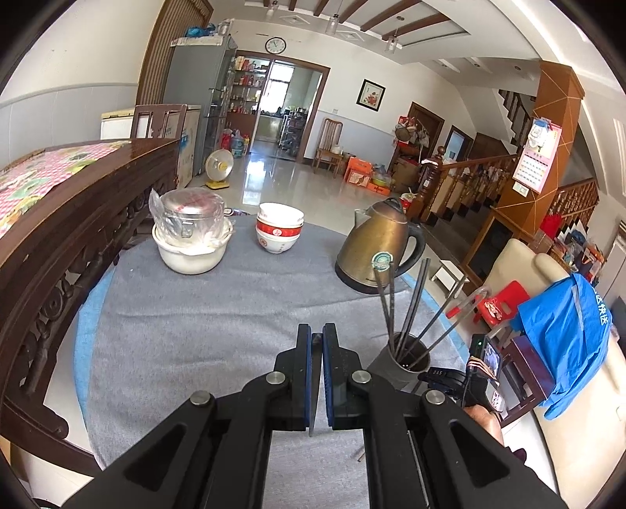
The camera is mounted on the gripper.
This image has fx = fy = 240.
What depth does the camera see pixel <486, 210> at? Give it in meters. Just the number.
2.73
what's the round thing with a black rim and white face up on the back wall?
a wall clock
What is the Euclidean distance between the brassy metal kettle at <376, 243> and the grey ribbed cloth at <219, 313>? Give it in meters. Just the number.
0.36
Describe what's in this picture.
A black two-fingered gripper reaches over a grey cloth-covered table with bowls, a kettle and a holder of utensils, in a home with a wooden staircase behind.
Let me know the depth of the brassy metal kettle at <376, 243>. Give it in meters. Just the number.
0.53
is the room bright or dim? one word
Bright
